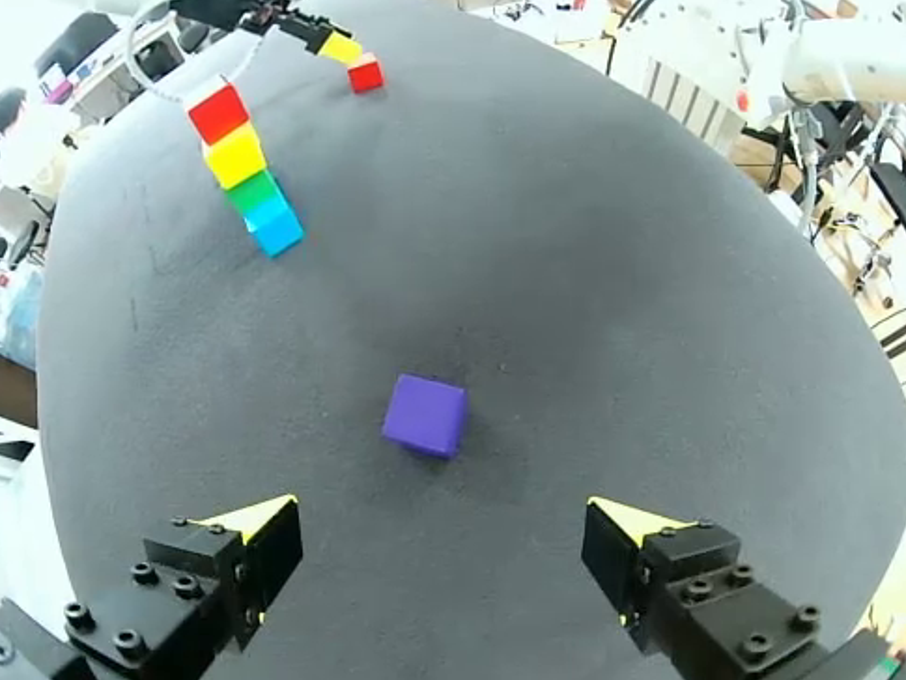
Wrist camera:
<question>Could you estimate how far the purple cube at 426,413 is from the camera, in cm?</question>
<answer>Somewhere near 17.3 centimetres.</answer>
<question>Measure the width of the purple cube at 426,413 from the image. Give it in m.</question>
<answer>Approximately 0.034 metres.</answer>
